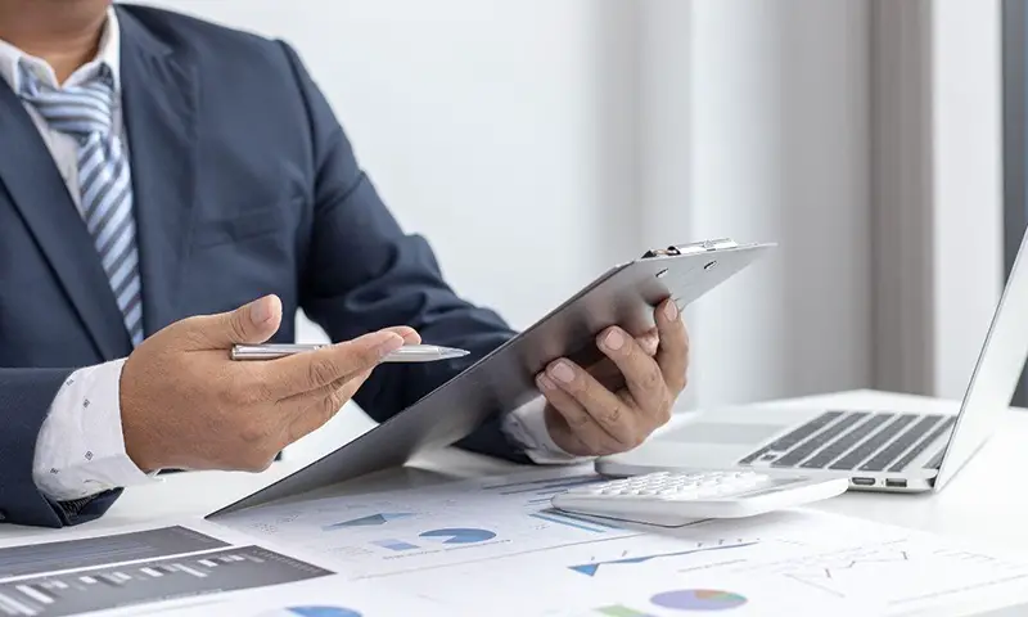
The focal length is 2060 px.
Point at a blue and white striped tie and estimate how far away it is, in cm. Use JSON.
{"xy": [99, 180], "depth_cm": 150.7}
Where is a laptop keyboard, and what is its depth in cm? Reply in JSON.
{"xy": [855, 442], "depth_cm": 137.8}
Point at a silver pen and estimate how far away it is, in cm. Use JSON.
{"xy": [393, 356], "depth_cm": 111.4}
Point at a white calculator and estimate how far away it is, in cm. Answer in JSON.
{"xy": [695, 496], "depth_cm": 113.0}
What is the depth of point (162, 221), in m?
1.54
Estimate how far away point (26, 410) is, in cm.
117.5
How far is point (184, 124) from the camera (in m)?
1.60
